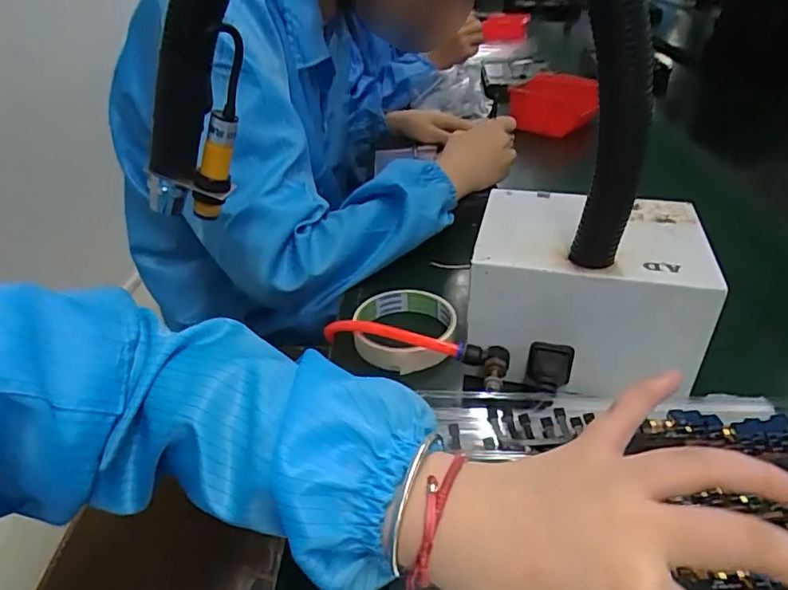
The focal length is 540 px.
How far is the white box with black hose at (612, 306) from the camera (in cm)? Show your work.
Opposite edges: (469, 293), (727, 293)
Physical size ~ 19.1 cm
Size in the image = 727 - 469 = 258 px
Depth = focal length * physical size / size in the image = 540 * 19.1 / 258 = 40.0 cm
